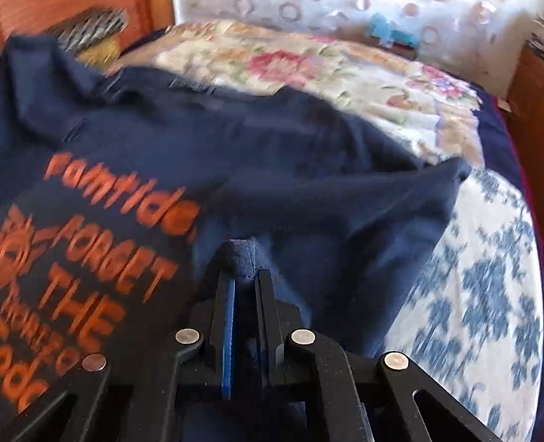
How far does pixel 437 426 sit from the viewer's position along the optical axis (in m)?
0.052

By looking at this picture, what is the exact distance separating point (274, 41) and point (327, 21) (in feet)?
2.730

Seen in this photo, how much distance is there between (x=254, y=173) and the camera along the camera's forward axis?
23.9 centimetres

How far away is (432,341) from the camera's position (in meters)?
0.164

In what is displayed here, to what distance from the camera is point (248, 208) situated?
0.696ft

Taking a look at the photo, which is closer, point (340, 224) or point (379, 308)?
point (379, 308)

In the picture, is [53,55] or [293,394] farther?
[53,55]

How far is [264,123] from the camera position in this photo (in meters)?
0.271

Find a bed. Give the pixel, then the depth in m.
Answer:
(486, 309), 0.174 m

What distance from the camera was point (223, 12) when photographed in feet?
5.729

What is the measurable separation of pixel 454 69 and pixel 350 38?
2.344 feet

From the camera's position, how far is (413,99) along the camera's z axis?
891 millimetres

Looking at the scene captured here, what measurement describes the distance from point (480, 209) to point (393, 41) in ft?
5.462

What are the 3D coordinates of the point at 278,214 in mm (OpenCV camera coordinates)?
(4, -4, 209)

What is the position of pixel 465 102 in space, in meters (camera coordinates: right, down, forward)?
(0.752, -0.431, 0.940)

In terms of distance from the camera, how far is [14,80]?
220mm

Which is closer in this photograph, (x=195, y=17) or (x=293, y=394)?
(x=293, y=394)

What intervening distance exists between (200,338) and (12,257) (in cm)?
21.1
